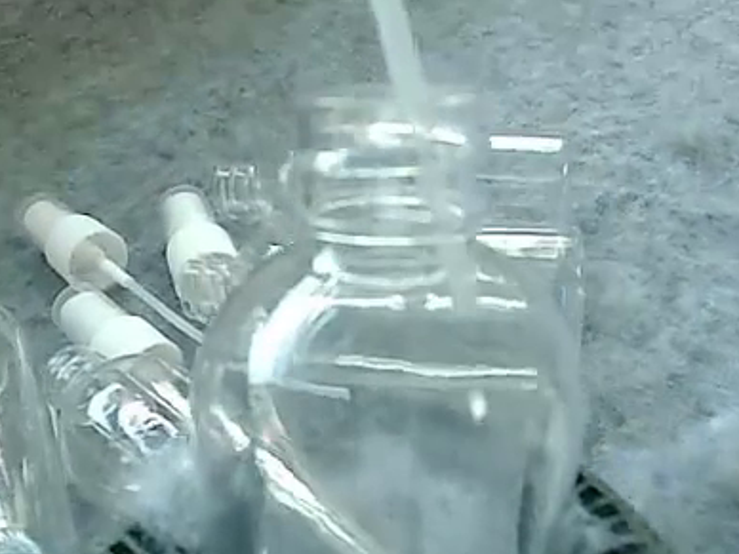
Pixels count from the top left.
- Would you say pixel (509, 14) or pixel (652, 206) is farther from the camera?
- Pixel (509, 14).
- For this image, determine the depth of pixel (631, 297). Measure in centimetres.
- Around 26.3 centimetres.
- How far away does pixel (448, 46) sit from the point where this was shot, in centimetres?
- Around 37.2 centimetres.
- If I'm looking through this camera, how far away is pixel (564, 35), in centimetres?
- Around 36.9 centimetres.
